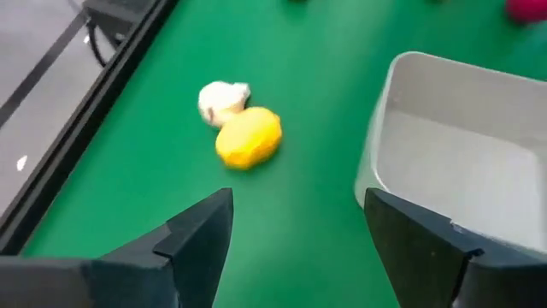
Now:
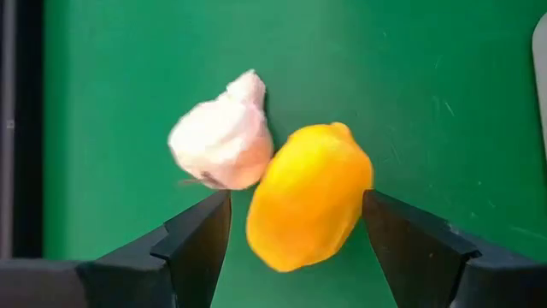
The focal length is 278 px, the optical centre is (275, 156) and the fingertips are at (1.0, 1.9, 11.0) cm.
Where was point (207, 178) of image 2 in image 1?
[210, 112]
